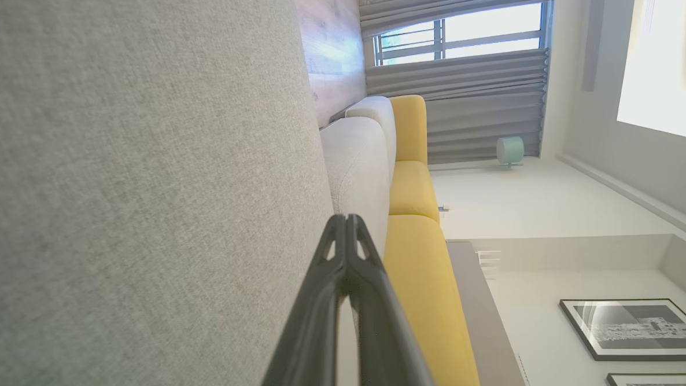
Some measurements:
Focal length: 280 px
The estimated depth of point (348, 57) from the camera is 250 cm.
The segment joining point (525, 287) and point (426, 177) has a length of 107 cm.
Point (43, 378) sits 8 cm from the camera.
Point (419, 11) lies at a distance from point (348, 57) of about 130 cm.
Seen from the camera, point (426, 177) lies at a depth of 241 cm.
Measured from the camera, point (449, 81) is 335 cm away.
